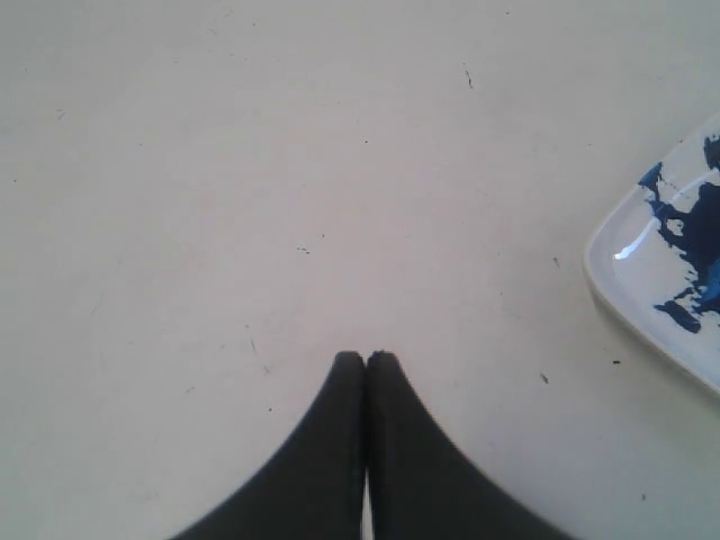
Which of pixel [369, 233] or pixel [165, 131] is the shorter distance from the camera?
pixel [369, 233]
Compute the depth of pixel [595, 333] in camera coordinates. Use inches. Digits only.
11.1
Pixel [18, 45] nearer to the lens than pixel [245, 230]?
No
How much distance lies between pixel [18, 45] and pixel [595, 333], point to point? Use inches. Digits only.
22.9
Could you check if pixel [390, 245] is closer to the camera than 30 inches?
Yes
